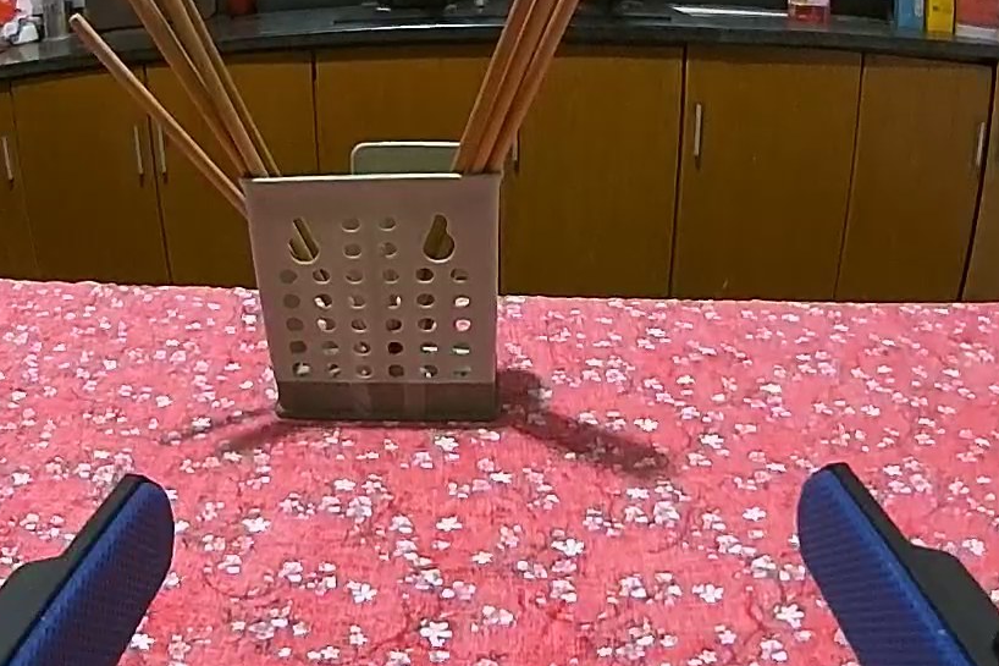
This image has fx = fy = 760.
(1) I need to know whether the perforated metal utensil holder at [376, 329] is too wide for fingers that open to 0.28 m. Is it?
Solution: no
(2) How far should the wooden stick at [491, 103] move left/right, up/down and forward/back, in the camera's frame, to reach where the perforated metal utensil holder at [376, 329] is? Report lengths in metres.
Solution: left: 0.061 m, down: 0.109 m, forward: 0.061 m
